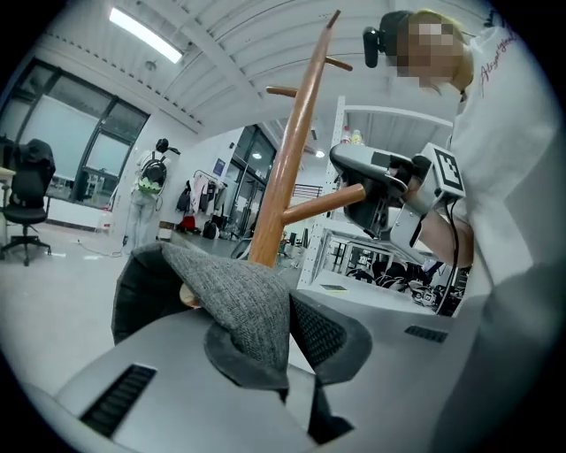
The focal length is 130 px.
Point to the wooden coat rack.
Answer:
(287, 168)

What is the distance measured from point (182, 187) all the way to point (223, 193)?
3.340ft

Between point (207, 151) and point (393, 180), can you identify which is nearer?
point (393, 180)

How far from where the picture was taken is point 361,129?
34.03 inches

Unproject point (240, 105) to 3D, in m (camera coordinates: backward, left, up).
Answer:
(-1.867, 0.759, 2.164)

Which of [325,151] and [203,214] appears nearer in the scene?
[203,214]

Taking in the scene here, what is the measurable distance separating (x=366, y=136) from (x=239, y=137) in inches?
158.75

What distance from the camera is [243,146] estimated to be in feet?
13.790

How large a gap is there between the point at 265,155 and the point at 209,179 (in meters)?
3.207

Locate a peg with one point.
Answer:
(328, 205)

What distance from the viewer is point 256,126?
4452 mm

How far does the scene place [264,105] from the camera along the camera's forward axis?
5.694 feet

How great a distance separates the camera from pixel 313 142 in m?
4.917

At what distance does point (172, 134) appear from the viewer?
6.779 ft

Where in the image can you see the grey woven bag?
(239, 300)

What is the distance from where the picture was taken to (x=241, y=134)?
4010 millimetres

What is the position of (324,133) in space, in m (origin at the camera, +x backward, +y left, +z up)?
(-4.167, -1.483, 3.357)

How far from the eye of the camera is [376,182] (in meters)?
0.152

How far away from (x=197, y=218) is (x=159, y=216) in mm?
871

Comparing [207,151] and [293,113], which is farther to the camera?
[207,151]
